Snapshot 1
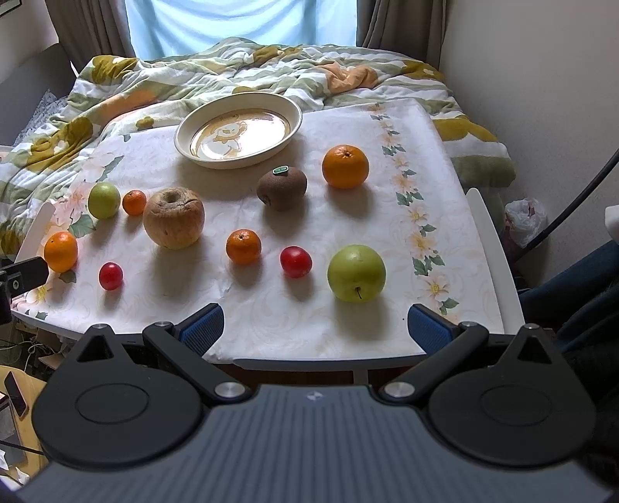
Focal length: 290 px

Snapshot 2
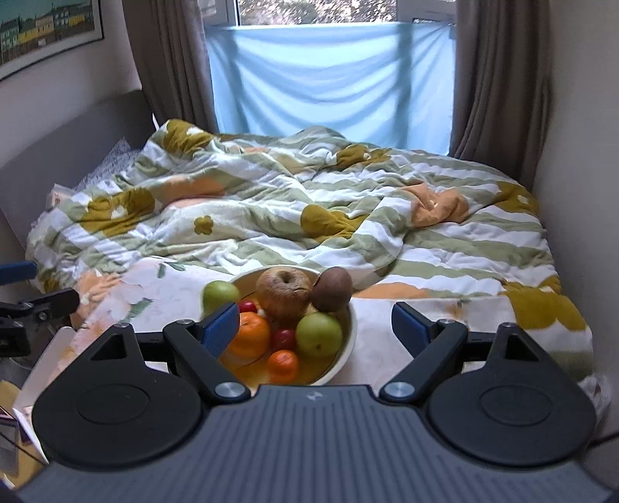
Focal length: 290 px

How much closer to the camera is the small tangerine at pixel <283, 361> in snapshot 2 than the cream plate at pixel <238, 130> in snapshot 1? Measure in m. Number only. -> 0.138
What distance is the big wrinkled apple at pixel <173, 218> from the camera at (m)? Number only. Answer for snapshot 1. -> 0.263
